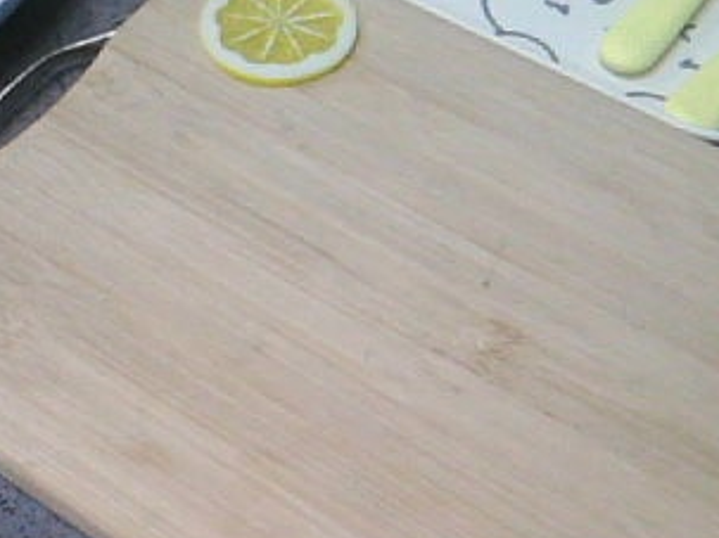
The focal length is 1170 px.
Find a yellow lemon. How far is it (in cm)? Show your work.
Position in the image: (281, 27)
Opposite edges: (200, 28), (357, 28)
Apparent size = 357 - 200 = 157 px
Actual size ≈ 5.8 cm
Distance from the camera = focal length · actual size / apparent size = 1170 · 5.8 / 157 = 43.2 cm
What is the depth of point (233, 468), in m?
0.349
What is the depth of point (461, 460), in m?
0.348
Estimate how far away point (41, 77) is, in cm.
44.7
